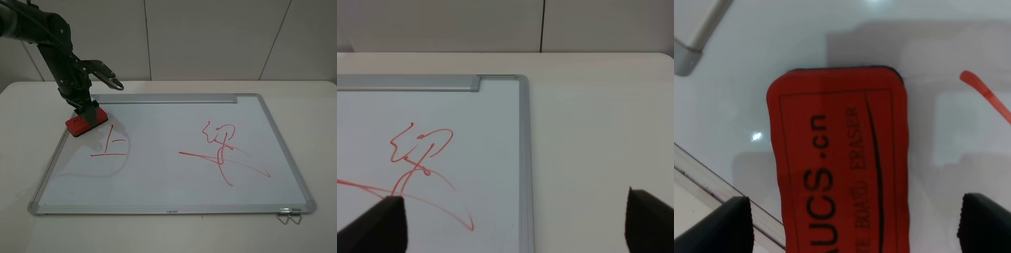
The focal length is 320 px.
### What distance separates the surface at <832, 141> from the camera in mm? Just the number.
132

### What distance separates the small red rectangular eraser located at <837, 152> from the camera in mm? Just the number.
133

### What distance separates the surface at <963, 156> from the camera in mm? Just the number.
151

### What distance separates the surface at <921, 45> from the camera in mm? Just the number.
138

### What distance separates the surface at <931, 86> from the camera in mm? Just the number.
143

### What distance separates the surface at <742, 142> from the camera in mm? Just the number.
160

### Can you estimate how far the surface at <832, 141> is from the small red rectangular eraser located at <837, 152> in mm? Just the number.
6

